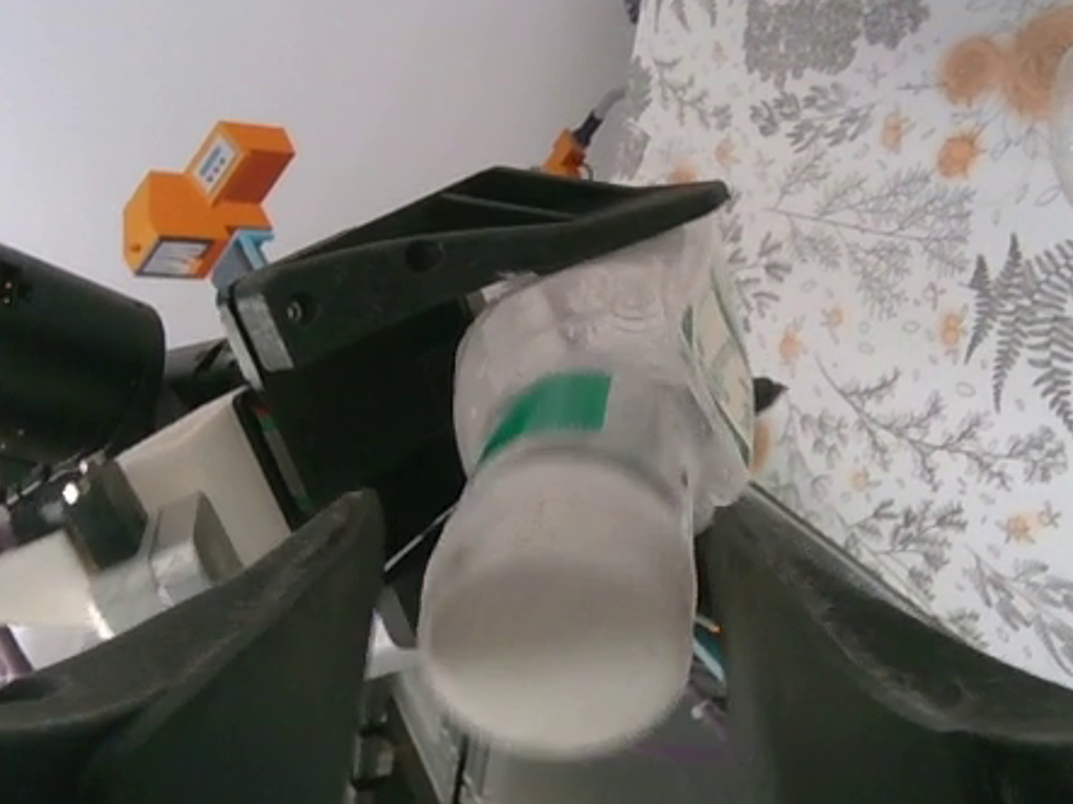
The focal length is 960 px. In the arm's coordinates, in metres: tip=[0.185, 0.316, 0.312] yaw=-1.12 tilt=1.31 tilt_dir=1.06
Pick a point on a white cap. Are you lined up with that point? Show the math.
White cap: pixel (558, 599)
Spot straight below the gripper: (543, 513)
Offset right in the image ~ 0.009 m
Offset up in the image ~ -0.012 m
Image right, in the arm's axes = (cos(yaw), sin(yaw)) = (cos(-1.12), sin(-1.12)) = (0.436, -0.900)
Image up, in the arm's axes = (-sin(yaw), cos(yaw)) = (0.900, 0.436)
Move = offset right * image right + offset up * image up = 0.009 * (0.436, -0.900) + (-0.012) * (0.900, 0.436) = (-0.007, -0.013) m
New position = tip + move = (0.185, 0.316) + (-0.007, -0.013) = (0.178, 0.303) m
Distance to move = sqrt((-0.007)**2 + (-0.013)**2) = 0.015 m
Lined up (within 0.02 m)? 0.015 < 0.02, so yes
